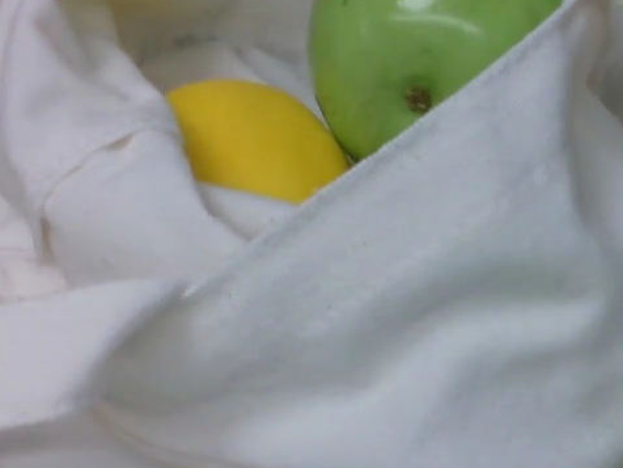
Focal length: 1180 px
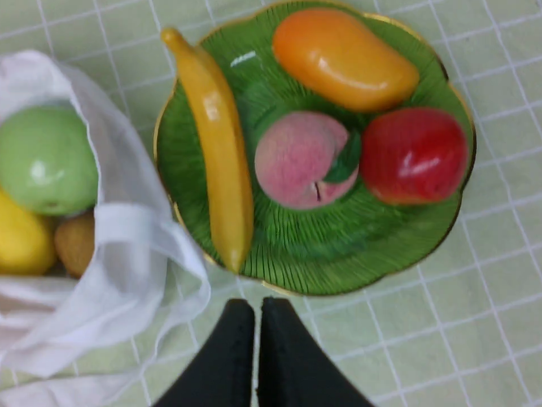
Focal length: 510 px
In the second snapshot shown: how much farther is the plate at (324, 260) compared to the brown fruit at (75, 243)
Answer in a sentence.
The extra depth of the plate at (324, 260) over the brown fruit at (75, 243) is 2.6in.

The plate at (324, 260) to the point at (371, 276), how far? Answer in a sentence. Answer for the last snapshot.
A string stretched from the plate at (324, 260) to the point at (371, 276) would measure 1.6in.

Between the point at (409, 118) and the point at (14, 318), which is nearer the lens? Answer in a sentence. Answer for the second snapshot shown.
In the depth comparison of the point at (14, 318) and the point at (409, 118), the closer one is the point at (14, 318).

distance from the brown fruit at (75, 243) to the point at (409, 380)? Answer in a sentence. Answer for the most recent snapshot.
The brown fruit at (75, 243) and the point at (409, 380) are 10.9in apart.

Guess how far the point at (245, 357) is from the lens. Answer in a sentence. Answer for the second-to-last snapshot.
The depth at the point at (245, 357) is 9.2in.

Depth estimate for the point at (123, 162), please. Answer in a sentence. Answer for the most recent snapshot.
Looking through the camera, the point at (123, 162) is about 13.9in away.

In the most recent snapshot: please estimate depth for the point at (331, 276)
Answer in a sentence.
The depth at the point at (331, 276) is 15.8in.

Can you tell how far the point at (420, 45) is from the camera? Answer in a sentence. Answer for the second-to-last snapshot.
The point at (420, 45) appears at a camera distance of 11.6in.

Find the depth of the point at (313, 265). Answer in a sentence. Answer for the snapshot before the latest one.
The point at (313, 265) lies at roughly 9.0in from the camera.

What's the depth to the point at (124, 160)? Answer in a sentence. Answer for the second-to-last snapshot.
The distance between the camera and the point at (124, 160) comes out to 10.1in.

